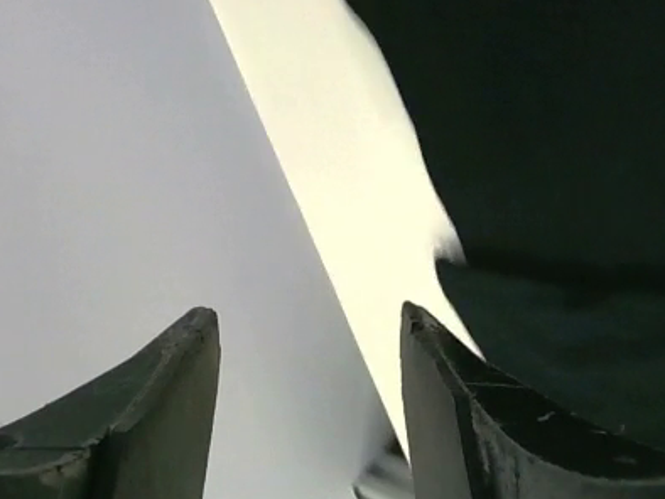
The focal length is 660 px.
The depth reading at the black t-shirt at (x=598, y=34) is 5.7 inches.
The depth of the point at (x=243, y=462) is 13.8 inches.
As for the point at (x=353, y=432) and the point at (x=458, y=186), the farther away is the point at (x=353, y=432).
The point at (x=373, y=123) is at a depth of 8.2 inches.
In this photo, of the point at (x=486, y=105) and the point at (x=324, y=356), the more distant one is the point at (x=324, y=356).
